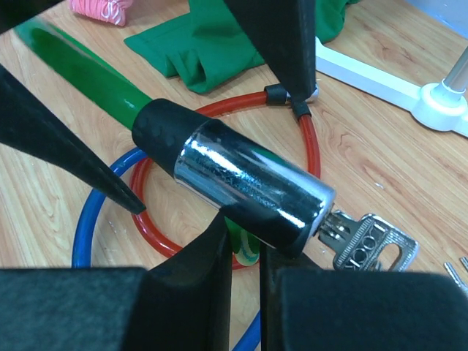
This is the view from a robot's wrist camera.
**how wide the chrome cylinder near (263, 191) is, in centimeters? Roughly is fine. Use a full sentence.**
To fit around the chrome cylinder near (263, 191), the fingers should spread 2 cm.

**Quick one: depth of the key near (358, 239), in centimeters? Roughly is fine. Use a full sentence.**
Measured from the camera, the key near (358, 239) is 8 cm away.

**Measure the key near (358, 239) to the chrome cylinder near (263, 191), straight line. In centimeters, please. Roughly is fine. Use a full sentence.**
The direct distance between the key near (358, 239) and the chrome cylinder near (263, 191) works out to 3 cm.

